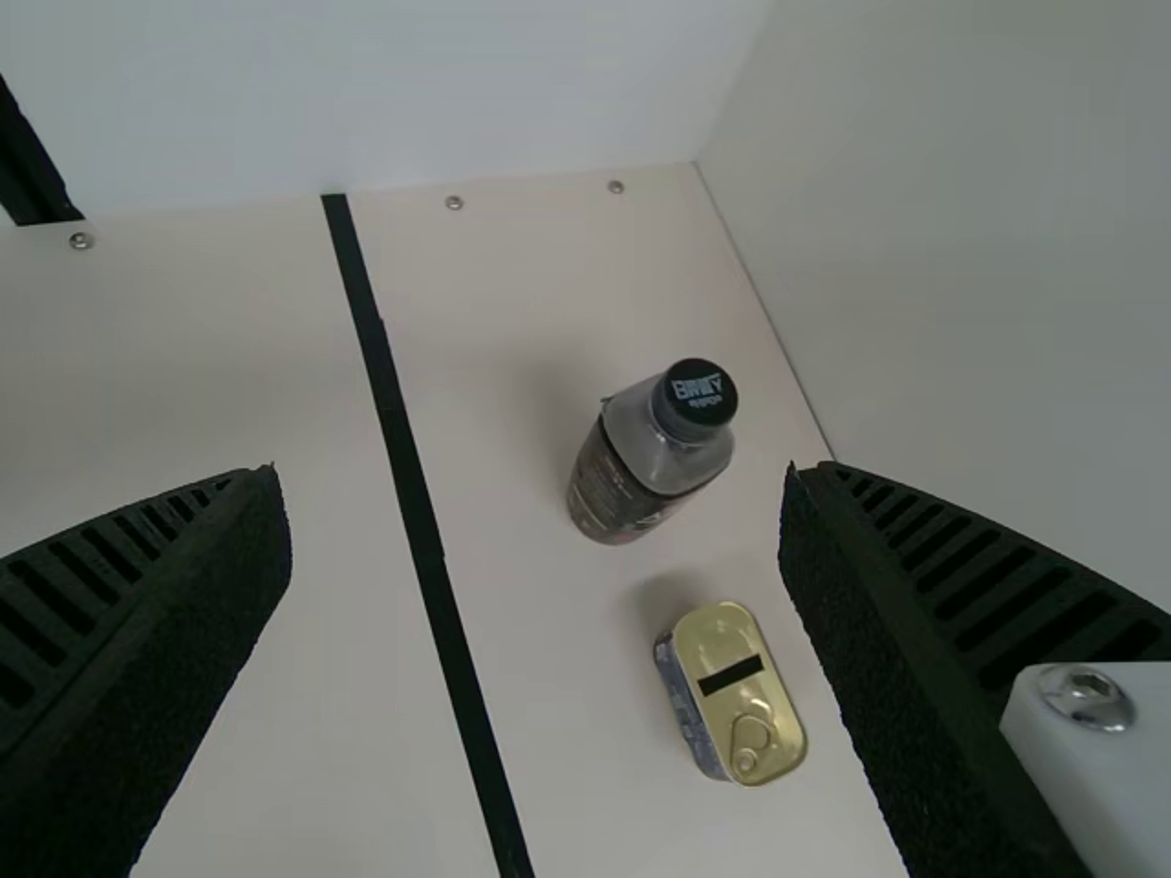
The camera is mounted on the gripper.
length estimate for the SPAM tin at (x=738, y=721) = 0.098 m
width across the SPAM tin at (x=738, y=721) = 0.065 m
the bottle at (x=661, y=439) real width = 0.065 m
